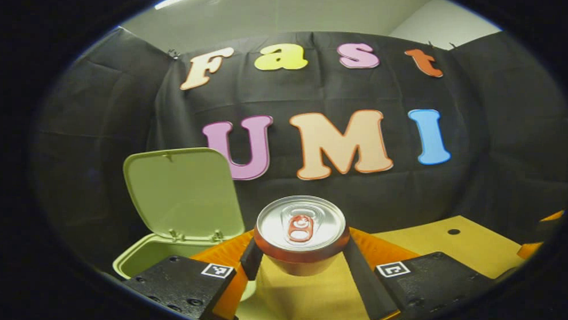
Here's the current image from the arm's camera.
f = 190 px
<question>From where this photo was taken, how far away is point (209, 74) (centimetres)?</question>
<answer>About 76.8 centimetres from the camera.</answer>
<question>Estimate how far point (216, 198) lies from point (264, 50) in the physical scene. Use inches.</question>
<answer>The distance is about 34.0 inches.</answer>
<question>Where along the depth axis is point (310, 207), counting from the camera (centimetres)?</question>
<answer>That's 13.0 centimetres.</answer>
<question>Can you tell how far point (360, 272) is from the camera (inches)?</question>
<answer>Somewhere near 3.1 inches.</answer>
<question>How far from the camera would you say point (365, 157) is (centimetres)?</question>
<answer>The depth is 59.4 centimetres.</answer>
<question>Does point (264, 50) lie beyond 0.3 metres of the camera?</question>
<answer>yes</answer>
